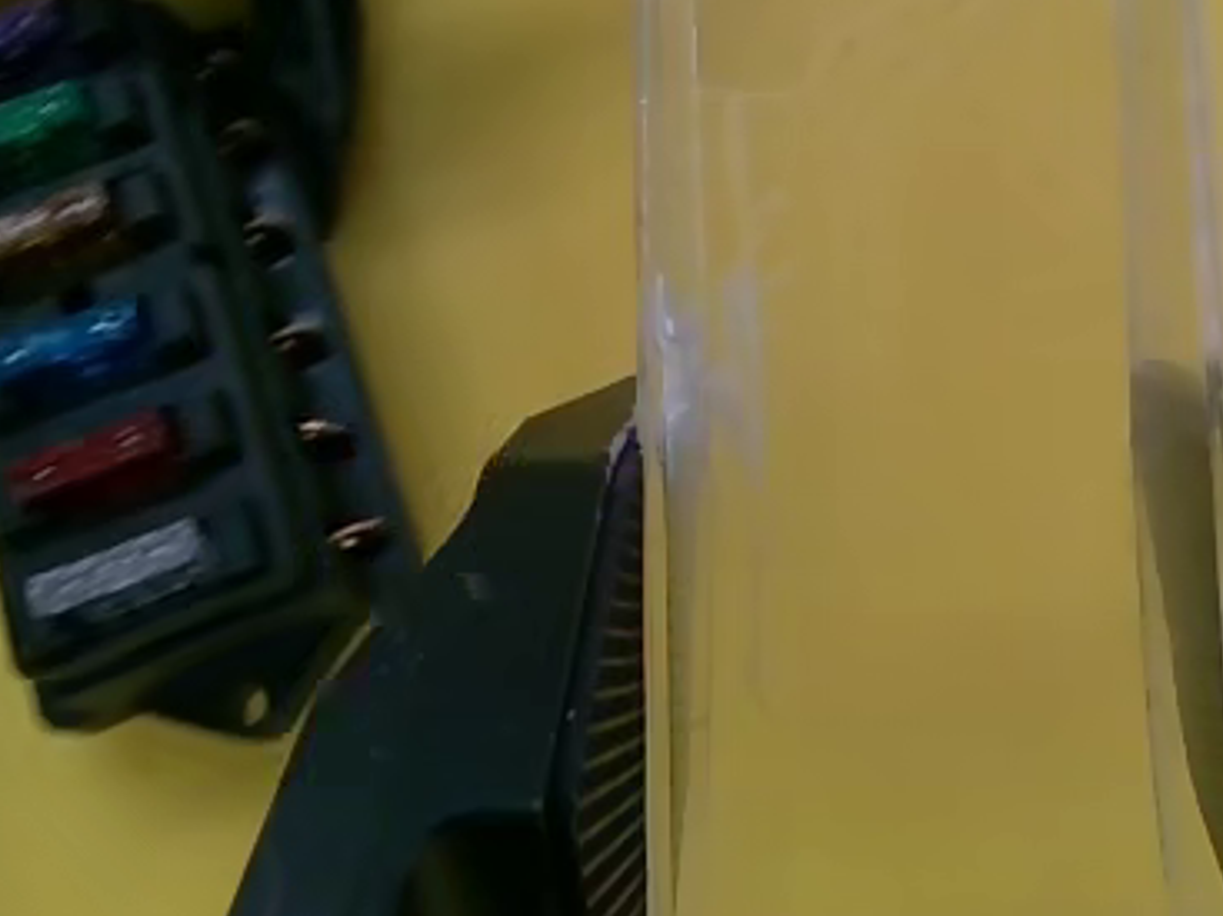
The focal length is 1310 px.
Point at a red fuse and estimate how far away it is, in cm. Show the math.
Location: (124, 458)
Endpoints: (13, 489), (176, 443)
Apparent size = sqrt((176 - 13)**2 + (489 - 443)**2) = 169 px
Actual size ~ 1.9 cm
Depth = focal length * actual size / apparent size = 1310 * 1.9 / 169 = 14.7 cm
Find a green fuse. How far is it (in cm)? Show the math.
Location: (31, 138)
Endpoints: (3, 101), (29, 177)
Apparent size = sqrt((29 - 3)**2 + (177 - 101)**2) = 80 px
Actual size ~ 1.0 cm
Depth = focal length * actual size / apparent size = 1310 * 1.0 / 80 = 16.4 cm
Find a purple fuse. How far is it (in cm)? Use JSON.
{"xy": [1, 48], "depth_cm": 17.5}
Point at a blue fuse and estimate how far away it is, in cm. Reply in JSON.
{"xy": [81, 354], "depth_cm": 15.9}
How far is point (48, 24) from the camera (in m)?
0.172
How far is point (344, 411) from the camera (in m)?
0.174
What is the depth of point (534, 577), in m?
0.069
